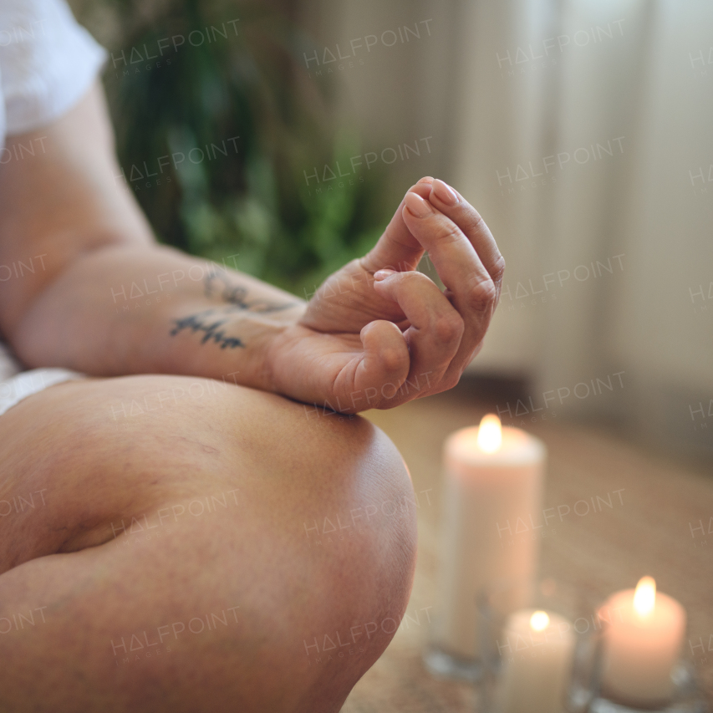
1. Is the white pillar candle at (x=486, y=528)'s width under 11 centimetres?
Yes.
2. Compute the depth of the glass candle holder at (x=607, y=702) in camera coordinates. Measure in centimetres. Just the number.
50.5
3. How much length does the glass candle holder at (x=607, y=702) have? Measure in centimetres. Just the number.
7.9
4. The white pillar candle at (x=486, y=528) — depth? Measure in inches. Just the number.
21.9
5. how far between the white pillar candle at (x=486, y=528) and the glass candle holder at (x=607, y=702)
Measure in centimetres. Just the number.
12.6
